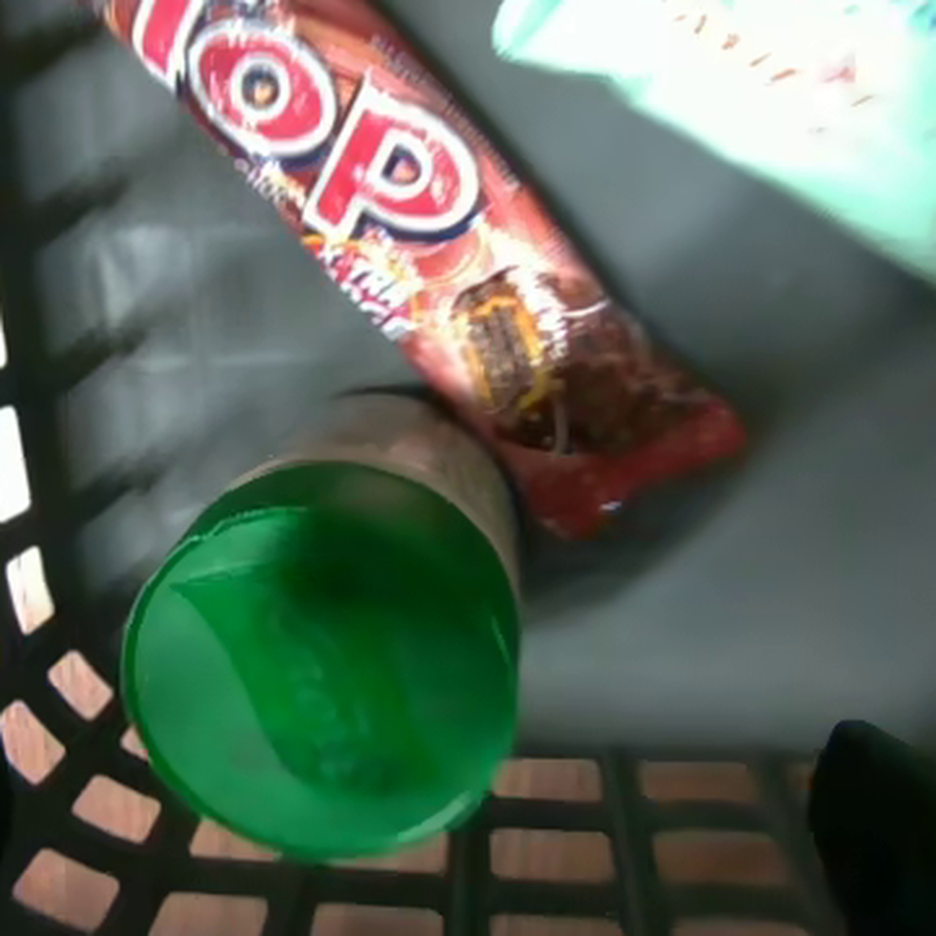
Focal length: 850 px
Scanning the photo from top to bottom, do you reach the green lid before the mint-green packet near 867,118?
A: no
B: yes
A: no
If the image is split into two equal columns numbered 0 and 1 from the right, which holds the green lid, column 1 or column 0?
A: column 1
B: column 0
A: column 1
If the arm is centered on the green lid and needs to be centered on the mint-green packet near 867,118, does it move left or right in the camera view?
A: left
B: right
B: right
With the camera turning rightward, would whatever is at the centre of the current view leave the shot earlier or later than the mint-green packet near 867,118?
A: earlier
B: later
A: earlier
